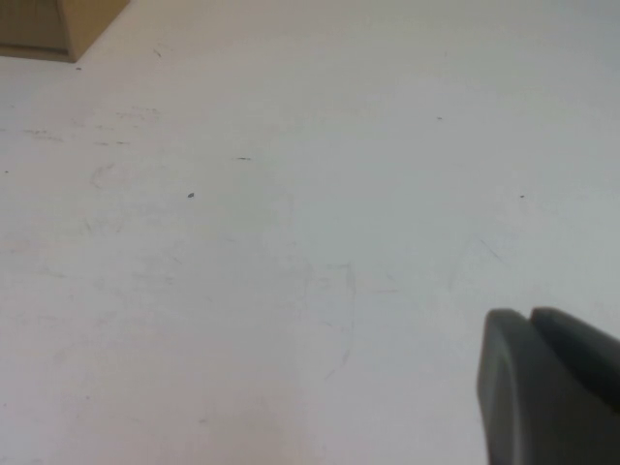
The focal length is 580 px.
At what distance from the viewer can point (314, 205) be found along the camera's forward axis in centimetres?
33.0

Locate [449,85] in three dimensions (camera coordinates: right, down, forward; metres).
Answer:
(0.109, -0.114, 0.436)

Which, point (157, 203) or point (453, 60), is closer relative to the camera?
point (157, 203)

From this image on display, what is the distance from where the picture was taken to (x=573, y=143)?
382 mm

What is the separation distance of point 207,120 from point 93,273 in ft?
0.483

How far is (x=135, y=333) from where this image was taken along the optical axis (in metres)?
0.262

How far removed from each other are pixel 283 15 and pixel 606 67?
26.9 cm

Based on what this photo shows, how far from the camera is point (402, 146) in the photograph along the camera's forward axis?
37.6 cm

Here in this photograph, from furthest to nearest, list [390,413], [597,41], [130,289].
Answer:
[597,41] > [130,289] > [390,413]

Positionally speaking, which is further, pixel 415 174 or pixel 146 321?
pixel 415 174

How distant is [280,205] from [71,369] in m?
0.139

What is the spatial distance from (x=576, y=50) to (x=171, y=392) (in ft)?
1.402

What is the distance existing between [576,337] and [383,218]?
234 mm

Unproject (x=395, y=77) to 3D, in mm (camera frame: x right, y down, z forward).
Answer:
(71, -123, 444)

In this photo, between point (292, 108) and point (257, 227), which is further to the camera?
point (292, 108)

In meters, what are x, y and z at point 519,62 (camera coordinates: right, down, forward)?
(0.171, -0.139, 0.465)

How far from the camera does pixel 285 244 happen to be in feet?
1.006

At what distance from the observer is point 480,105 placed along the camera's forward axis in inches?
16.34

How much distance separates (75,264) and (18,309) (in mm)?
34

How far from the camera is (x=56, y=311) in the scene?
0.270 metres

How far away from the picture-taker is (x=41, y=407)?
0.235 meters

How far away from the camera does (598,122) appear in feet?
1.320

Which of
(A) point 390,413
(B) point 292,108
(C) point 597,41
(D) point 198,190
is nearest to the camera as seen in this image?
(A) point 390,413
